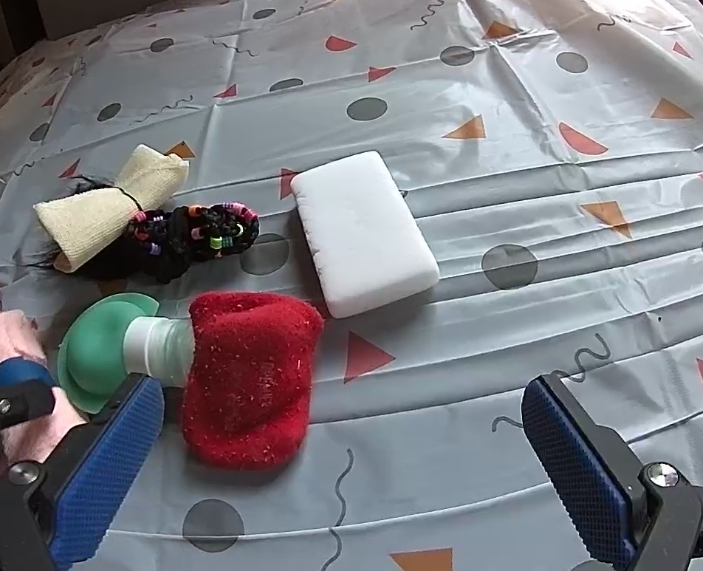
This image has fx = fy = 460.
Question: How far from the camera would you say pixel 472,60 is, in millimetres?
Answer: I'd estimate 333 mm.

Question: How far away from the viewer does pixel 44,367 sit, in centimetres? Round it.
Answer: 21 cm, roughly.

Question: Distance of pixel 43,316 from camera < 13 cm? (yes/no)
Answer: no

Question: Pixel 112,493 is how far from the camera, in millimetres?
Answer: It's roughly 79 mm from the lens.

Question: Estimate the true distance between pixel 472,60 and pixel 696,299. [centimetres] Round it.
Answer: Roughly 25 cm.

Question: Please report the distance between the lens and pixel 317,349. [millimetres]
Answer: Maybe 225 mm.

